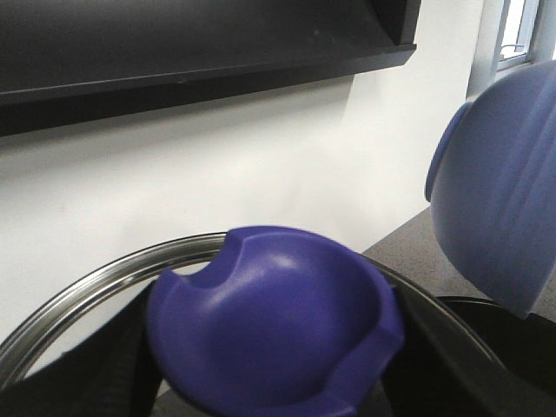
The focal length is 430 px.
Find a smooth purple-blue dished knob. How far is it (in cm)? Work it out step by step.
Location: (287, 327)
Endpoints: (148, 321), (401, 321)
Apparent span = 401 − 148 = 253 px
Real span ≈ 5.6 cm
Depth = focal length × real span ÷ apparent span = 430 × 5.6 ÷ 253 = 9.5 cm
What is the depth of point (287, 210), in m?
0.503
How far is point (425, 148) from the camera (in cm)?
74.4
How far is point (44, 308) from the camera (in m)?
0.151
